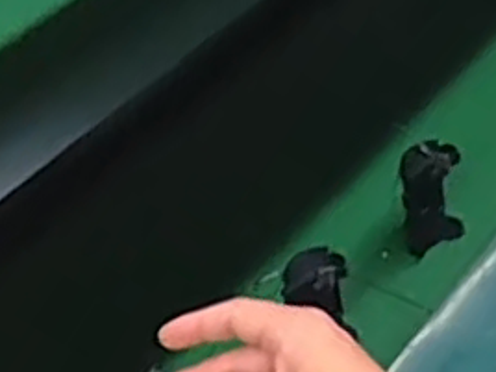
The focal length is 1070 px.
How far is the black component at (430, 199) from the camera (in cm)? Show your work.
Edge pixels: (416, 143), (422, 257)
Actual span ~ 8.1 cm
Span in pixels = sqrt((422 - 416)**2 + (257 - 143)**2) = 114 px
Distance = focal length * actual span / span in pixels = 1070 * 8.1 / 114 = 76.0 cm
